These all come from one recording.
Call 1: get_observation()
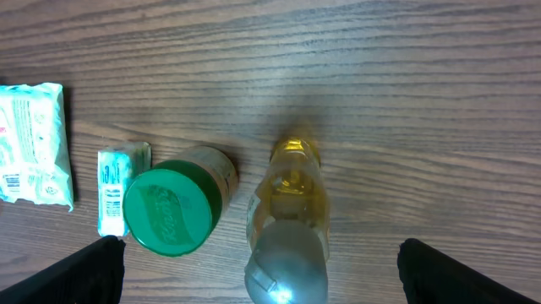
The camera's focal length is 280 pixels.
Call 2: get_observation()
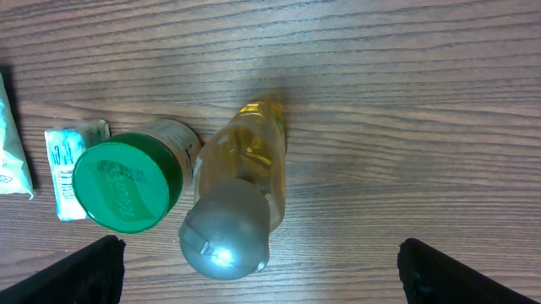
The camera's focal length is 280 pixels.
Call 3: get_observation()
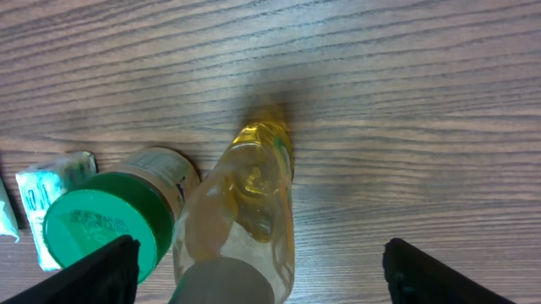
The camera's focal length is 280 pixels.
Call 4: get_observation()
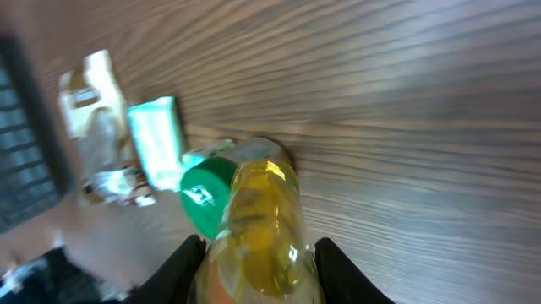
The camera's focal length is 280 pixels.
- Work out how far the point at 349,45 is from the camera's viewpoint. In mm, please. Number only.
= 197
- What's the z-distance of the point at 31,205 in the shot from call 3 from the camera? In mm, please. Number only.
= 182
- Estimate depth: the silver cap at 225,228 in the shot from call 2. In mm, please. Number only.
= 88
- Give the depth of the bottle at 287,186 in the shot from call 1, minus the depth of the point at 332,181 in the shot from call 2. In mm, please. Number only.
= -121
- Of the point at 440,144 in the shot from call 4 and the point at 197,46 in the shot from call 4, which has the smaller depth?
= point at 440,144 in the shot from call 4
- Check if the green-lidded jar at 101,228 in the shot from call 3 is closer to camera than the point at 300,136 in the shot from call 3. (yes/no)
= yes
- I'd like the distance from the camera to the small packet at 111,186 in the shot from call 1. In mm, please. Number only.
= 223
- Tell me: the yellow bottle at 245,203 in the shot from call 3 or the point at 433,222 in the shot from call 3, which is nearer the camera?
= yellow bottle at 245,203 in the shot from call 3
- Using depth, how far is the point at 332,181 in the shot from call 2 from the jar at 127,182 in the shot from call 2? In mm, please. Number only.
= 170
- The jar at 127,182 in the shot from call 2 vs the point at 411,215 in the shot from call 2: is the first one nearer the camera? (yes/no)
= yes
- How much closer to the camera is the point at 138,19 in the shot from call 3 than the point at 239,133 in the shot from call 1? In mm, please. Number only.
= 62
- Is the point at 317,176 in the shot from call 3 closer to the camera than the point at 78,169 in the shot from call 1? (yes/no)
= yes
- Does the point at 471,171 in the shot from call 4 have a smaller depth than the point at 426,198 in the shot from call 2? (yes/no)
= yes
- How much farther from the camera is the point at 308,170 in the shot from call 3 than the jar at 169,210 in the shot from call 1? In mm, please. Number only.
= 30
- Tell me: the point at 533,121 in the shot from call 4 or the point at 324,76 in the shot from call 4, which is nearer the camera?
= point at 533,121 in the shot from call 4
